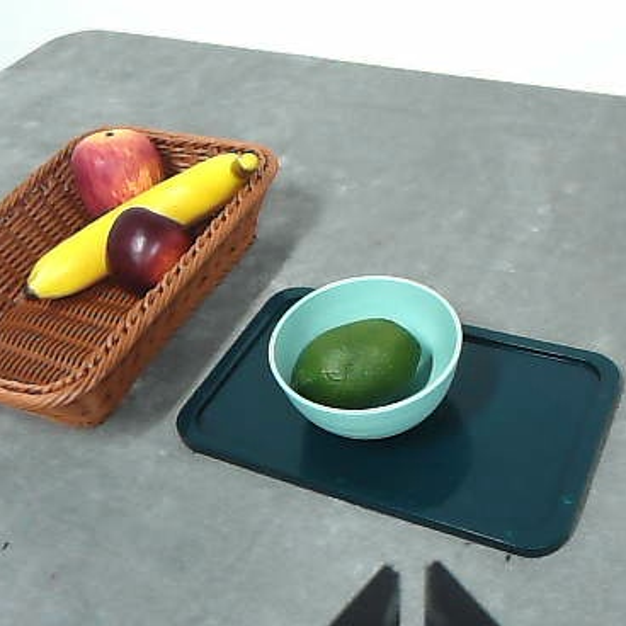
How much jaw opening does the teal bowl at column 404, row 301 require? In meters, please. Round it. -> 0.12 m
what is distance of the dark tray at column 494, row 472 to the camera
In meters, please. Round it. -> 0.47 m
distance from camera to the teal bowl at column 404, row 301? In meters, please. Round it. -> 0.50 m
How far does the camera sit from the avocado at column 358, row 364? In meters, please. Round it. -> 0.47 m
